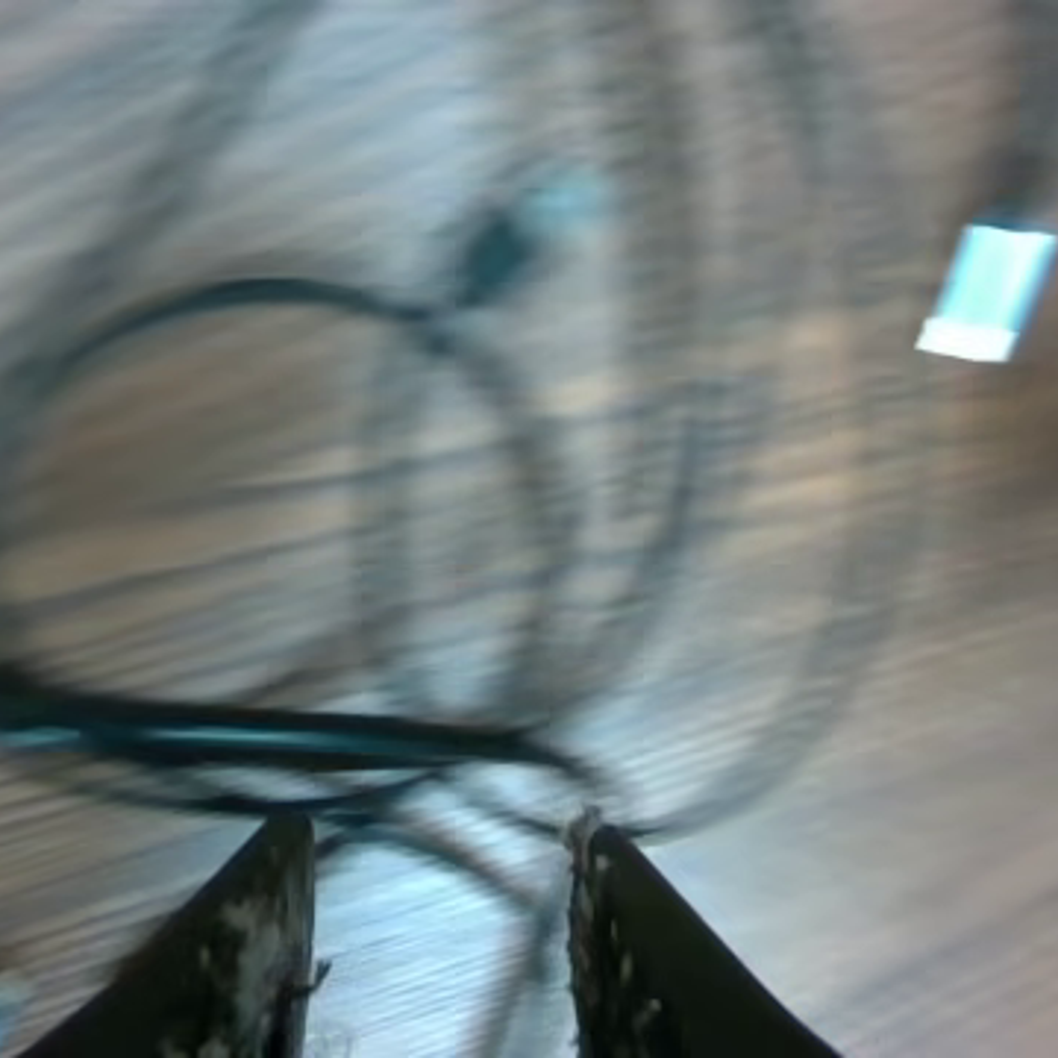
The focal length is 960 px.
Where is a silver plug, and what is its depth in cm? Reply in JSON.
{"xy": [985, 289], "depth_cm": 20.9}
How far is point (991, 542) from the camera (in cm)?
22.6
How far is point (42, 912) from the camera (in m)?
0.21
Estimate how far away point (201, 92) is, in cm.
17.6
